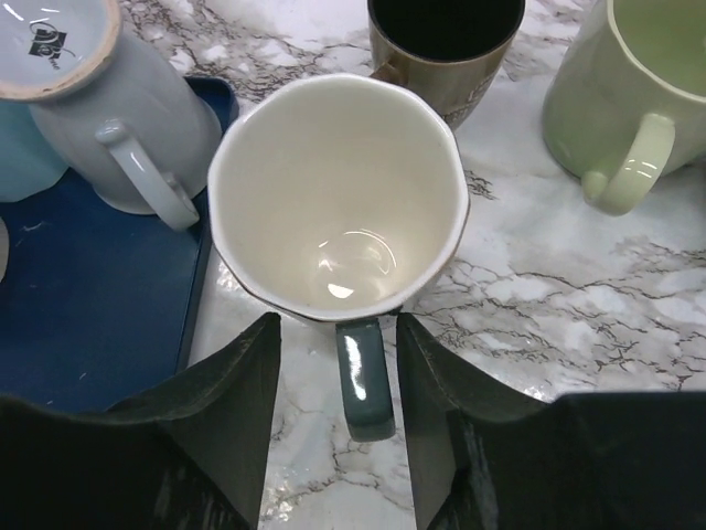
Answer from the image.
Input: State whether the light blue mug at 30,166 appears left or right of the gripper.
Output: Left
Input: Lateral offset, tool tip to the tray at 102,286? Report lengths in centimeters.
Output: Left 14.0 cm
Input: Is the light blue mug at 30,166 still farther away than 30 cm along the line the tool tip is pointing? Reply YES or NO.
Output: NO
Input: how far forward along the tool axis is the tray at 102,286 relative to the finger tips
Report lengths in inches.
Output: About 2.8 in
